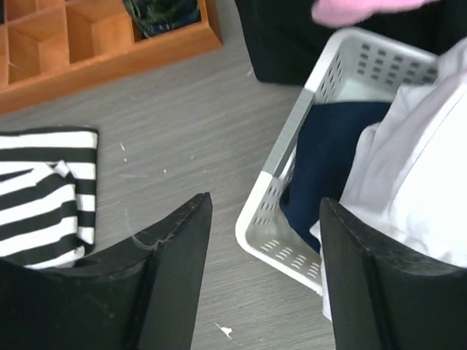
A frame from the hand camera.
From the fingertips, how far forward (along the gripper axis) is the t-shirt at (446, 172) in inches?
0.6 in
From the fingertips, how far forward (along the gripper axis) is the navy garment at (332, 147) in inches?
4.5 in
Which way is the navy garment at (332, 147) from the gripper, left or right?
right
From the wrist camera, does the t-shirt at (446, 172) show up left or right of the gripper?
right
